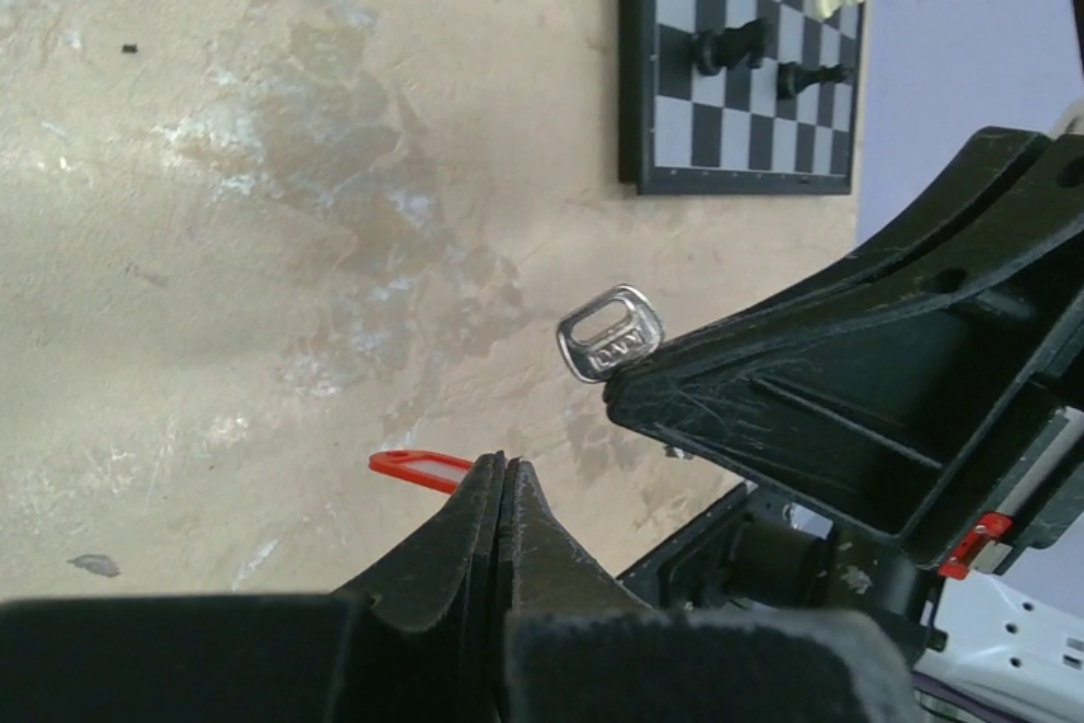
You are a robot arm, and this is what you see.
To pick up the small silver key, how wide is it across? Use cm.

2.4 cm.

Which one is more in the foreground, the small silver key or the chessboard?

The small silver key.

